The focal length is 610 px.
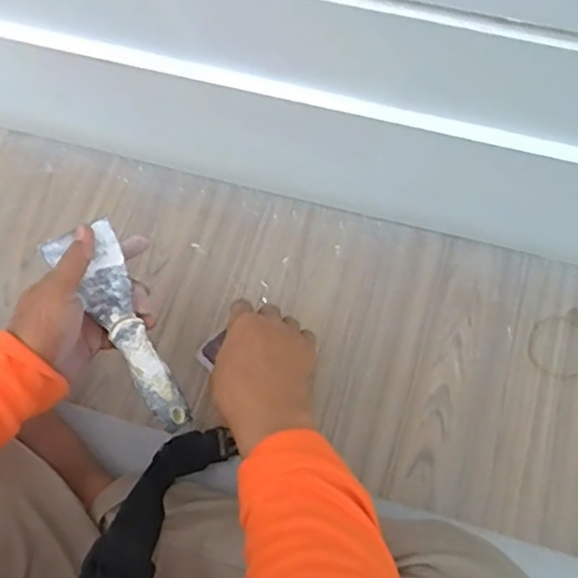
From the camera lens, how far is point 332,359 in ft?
2.104

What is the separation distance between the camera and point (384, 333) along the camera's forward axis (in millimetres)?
642

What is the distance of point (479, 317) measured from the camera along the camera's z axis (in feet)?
2.114

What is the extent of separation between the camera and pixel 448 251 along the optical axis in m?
0.665

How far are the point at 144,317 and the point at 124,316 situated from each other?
0.055 ft

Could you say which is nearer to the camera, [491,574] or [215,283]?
[491,574]

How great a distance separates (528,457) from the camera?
595 millimetres

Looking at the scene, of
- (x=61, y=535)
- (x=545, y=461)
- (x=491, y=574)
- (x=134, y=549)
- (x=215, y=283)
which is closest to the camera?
(x=491, y=574)

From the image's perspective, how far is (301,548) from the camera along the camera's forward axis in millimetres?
364

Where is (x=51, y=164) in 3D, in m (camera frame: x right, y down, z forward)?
(-0.283, -0.148, 0.725)

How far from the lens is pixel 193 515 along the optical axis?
0.497 meters

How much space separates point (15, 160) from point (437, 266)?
0.509 m

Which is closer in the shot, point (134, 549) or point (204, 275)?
point (134, 549)

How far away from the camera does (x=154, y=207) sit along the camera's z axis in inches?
27.55

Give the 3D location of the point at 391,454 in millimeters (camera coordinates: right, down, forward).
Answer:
(102, 164, 604)

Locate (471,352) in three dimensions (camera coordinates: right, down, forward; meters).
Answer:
(0.189, 0.066, 0.631)

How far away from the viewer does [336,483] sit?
39.6cm

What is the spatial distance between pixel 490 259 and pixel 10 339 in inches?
18.82

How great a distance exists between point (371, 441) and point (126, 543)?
0.880 ft

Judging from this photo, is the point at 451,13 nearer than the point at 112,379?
Yes

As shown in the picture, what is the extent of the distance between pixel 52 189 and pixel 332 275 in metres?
0.342

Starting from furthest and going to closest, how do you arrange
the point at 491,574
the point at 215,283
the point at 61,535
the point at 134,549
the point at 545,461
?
the point at 215,283 > the point at 545,461 > the point at 61,535 > the point at 134,549 > the point at 491,574

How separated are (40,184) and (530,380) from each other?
0.587 meters
